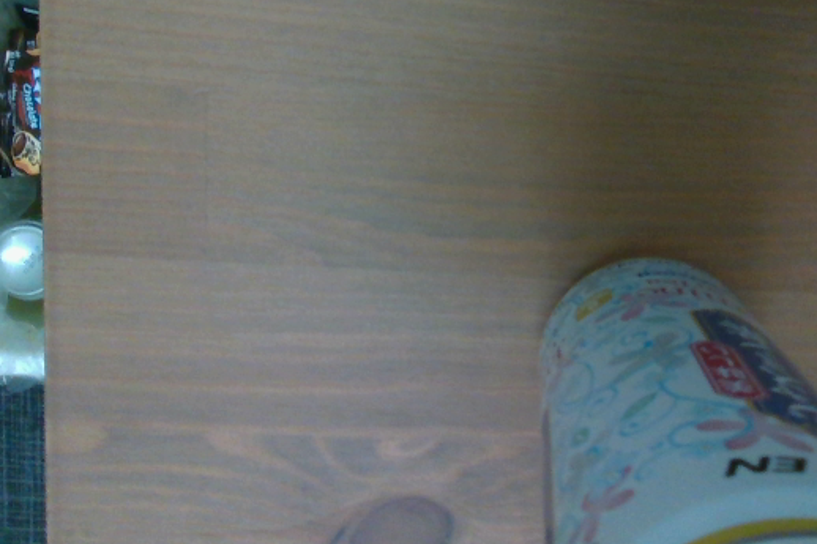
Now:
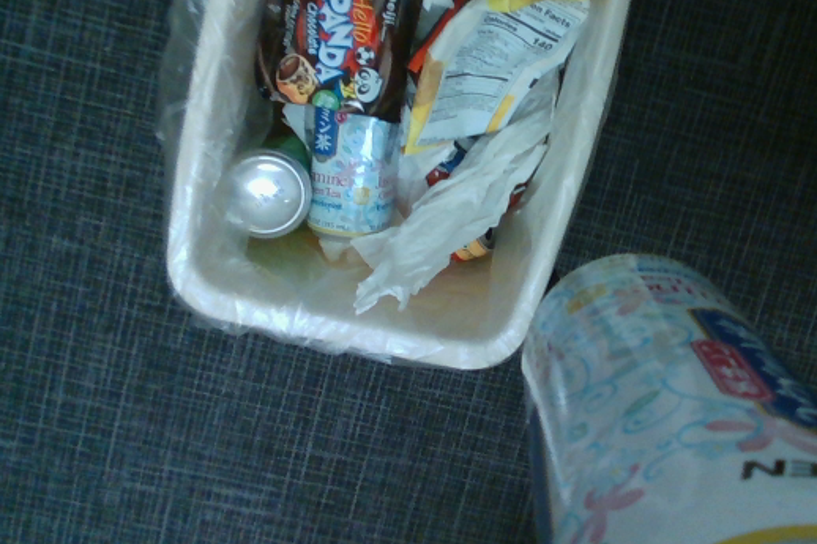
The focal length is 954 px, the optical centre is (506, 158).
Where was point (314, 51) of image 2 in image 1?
[35, 125]
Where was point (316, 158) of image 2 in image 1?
hidden
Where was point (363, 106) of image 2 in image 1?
hidden
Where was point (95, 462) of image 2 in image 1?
out of view
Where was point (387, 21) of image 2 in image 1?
hidden
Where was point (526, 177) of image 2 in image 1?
hidden
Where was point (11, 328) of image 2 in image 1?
out of view
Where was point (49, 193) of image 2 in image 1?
out of view
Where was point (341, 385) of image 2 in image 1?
hidden
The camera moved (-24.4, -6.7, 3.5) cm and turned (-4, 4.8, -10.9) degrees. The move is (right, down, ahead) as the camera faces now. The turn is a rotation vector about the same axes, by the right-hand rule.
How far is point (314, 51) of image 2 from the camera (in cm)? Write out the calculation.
Same point in image 1: (35, 125)
Lens distortion: small
With the camera's turn undone = (35, 125) rotated by (4, -4.8, 10.9) degrees = (-51, -46)
Parallax in x = -51 − 314 = -365 px
Pixels from centre = -51 − 506 = -557 px
Depth = (focal length × move right − pixels from centre × move ahead) / parallax = (954 × (-24.4) − (-557) × 3.5) / (-365) = (-23277.6 − (-1949.5)) / (-365) = -21328.1 / (-365) = 58.4 cm
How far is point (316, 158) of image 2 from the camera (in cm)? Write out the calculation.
Same point in image 1: hidden, so can't triangulate
Estimated depth ≈ 61.7 cm
